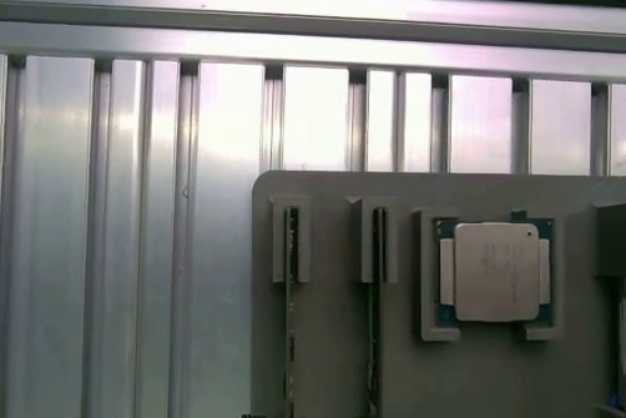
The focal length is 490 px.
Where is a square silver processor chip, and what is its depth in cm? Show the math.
Position in the image: (495, 255)
Opposite edges: (496, 222), (496, 321)
Size in pixels = 321 - 222 = 99 px
True size ≈ 4.3 cm
Distance from the camera = focal length × true size / size in pixels = 490 × 4.3 / 99 = 21.3 cm
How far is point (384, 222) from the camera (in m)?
0.20
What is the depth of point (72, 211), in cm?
22.5
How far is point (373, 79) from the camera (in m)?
0.23
